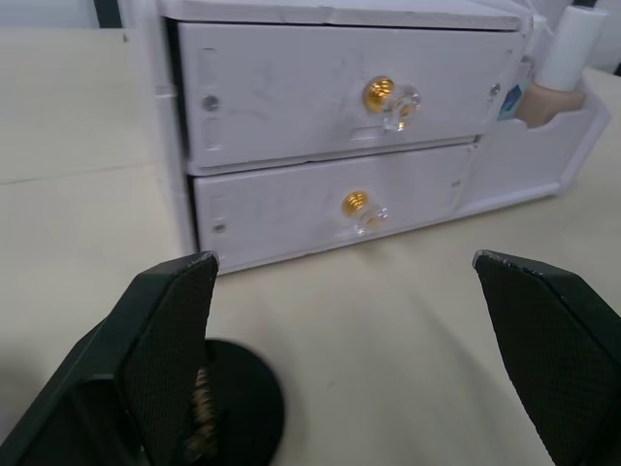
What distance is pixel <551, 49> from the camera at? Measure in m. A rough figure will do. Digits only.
0.24
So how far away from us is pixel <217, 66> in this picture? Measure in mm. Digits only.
132
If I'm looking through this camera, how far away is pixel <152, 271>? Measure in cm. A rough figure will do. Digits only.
8
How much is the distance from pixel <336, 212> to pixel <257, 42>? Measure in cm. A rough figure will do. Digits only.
9
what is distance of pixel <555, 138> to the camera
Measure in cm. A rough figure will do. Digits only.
25
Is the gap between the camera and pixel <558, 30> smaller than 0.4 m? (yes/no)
yes
